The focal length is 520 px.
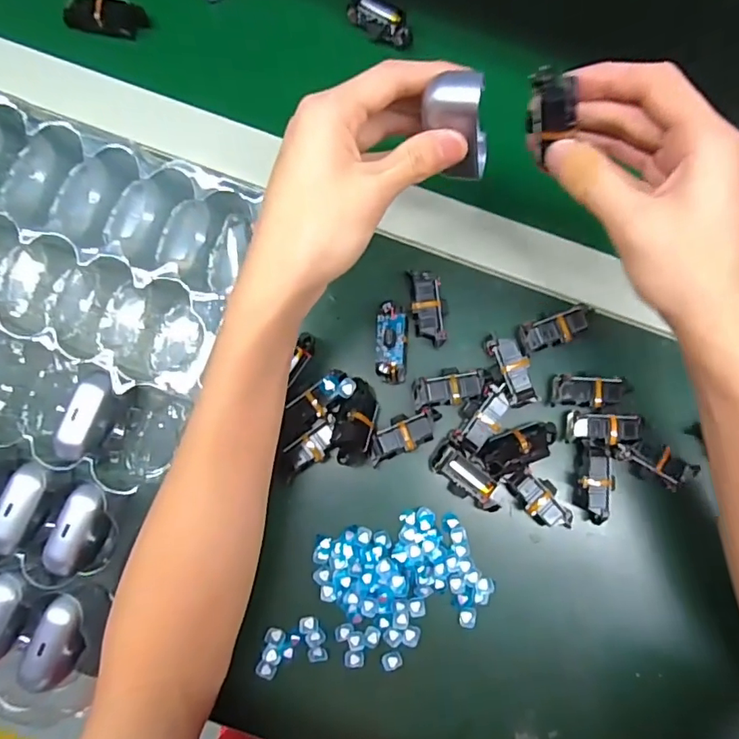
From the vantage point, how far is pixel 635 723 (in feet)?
1.054

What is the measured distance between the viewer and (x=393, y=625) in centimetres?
33.7

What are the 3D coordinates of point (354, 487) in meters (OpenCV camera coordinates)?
(-0.009, 0.082, 0.356)

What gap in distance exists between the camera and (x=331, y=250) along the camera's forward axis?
25.7cm

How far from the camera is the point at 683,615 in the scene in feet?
1.083

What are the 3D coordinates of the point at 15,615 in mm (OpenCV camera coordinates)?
(-218, 153, 329)

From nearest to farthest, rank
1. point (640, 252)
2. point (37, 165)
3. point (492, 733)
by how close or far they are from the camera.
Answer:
point (640, 252) < point (492, 733) < point (37, 165)

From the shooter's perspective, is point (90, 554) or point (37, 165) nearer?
point (90, 554)

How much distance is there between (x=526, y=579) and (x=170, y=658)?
0.730 feet

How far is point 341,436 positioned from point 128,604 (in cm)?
14.8

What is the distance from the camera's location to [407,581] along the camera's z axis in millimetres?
337

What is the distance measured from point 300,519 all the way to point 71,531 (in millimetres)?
138

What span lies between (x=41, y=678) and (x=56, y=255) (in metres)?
0.273

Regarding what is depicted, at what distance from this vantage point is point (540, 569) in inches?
13.50

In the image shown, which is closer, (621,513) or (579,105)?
(579,105)

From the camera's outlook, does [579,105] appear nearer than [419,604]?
Yes

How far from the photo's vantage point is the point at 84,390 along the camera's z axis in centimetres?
34.2

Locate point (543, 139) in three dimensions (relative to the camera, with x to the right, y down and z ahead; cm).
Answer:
(9.0, -11.7, 26.6)

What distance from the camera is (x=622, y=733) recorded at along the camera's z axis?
0.321m

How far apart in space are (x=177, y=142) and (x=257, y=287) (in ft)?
0.697

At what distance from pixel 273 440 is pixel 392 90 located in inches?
7.57

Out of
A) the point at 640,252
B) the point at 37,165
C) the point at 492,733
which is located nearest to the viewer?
the point at 640,252

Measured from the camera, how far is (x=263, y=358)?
26.3 centimetres
